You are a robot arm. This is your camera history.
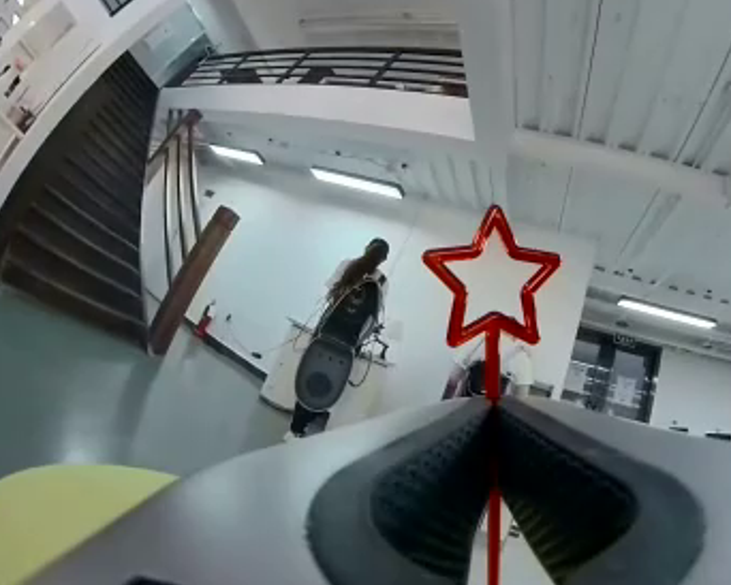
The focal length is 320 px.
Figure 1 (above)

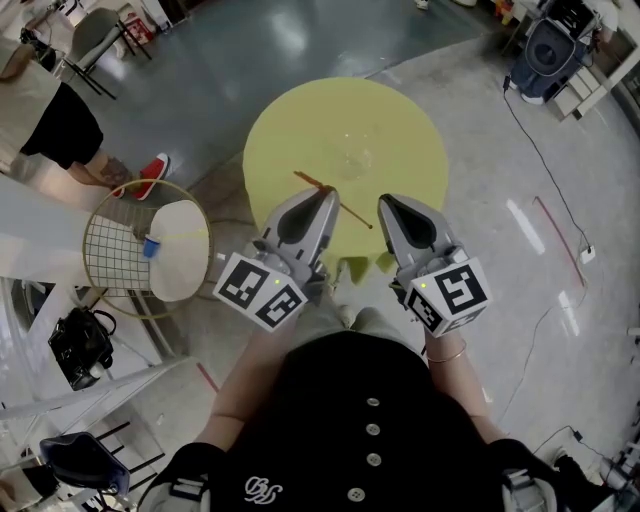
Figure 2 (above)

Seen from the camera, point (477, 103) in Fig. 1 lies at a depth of 1.64 m.
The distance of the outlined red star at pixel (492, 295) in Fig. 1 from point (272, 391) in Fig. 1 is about 2.11 m.
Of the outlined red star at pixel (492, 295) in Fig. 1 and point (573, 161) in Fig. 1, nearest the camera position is point (573, 161) in Fig. 1.
